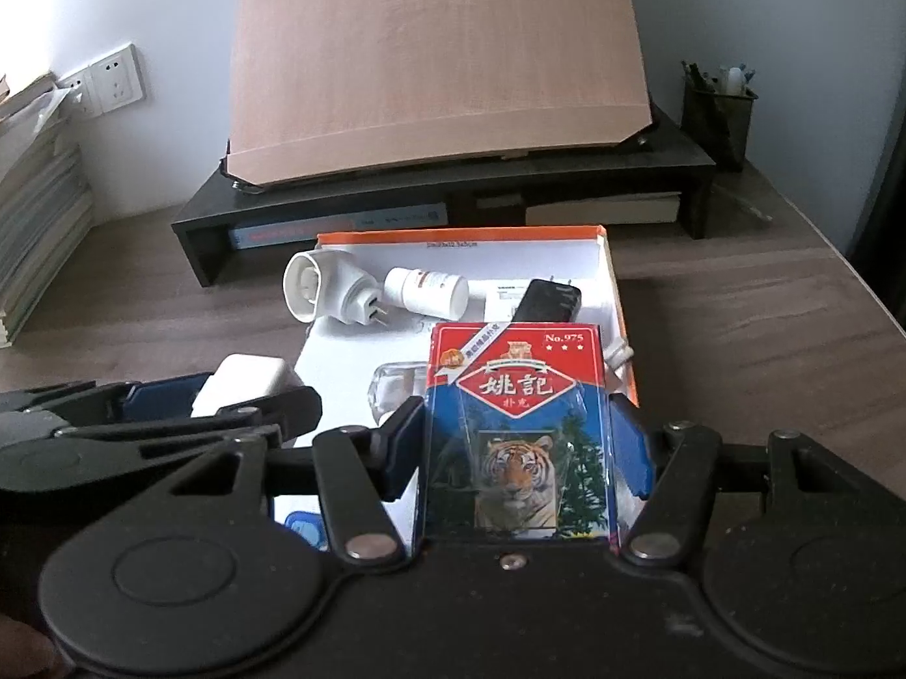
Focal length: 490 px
Tell me which is smaller in real life, the wooden board @ <446, 31> or the white pill bottle.
Answer: the white pill bottle
Which side is the wooden board @ <446, 31> on compared to the pen holder @ <714, 119> in the image, right or left?
Answer: left
The pen holder @ <714, 119>: which way does the blue-and-red card pack have to move to get there, right or left?
Answer: right
Toward the white pill bottle, does the wooden board @ <446, 31> need to move up or down in the image?
Answer: down
The white pill bottle doesn't move. Which way, right or left, does the pen holder @ <714, 119> need to travel in the image to reach it?
Answer: left
